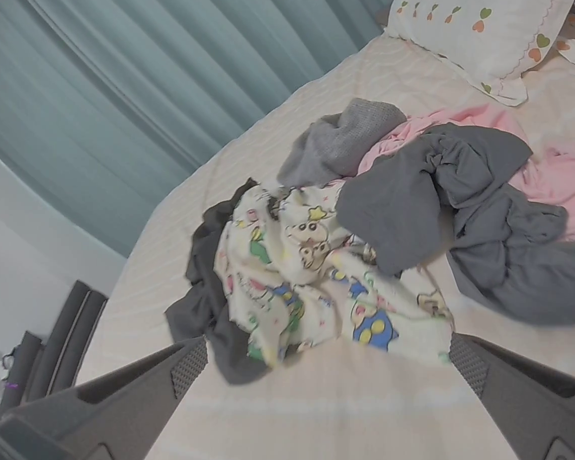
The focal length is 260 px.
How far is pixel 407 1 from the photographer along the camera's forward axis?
0.520m

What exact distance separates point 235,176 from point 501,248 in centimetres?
77.9

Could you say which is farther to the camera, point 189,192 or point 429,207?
point 189,192

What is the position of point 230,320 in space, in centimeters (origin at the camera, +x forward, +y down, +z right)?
(33.0, 11.7, -7.5)

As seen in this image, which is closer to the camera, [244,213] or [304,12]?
[244,213]

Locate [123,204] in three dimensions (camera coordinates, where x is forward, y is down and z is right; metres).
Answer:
(2.038, -0.193, -1.396)

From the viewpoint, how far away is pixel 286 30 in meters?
1.039

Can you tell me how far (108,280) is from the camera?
242.8cm

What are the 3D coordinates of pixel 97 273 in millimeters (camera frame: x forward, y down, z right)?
(2352, 458, -1924)

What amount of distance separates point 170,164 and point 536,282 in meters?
1.895

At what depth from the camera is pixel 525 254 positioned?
0.541 feet

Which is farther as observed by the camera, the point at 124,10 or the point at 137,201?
the point at 137,201

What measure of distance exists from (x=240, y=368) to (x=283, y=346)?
0.068 meters

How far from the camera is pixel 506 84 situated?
0.264 m

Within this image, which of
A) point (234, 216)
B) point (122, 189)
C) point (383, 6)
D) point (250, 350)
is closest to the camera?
point (250, 350)

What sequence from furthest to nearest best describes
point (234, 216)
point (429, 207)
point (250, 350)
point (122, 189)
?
point (122, 189), point (234, 216), point (250, 350), point (429, 207)

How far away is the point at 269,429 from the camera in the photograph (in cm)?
25.5

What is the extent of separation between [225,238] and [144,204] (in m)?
1.994

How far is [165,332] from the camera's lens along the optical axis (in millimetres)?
547

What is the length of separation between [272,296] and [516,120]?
1.272ft

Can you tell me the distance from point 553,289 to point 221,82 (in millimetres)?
1503

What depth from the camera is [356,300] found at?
0.257 m

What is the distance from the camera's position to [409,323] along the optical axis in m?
0.211
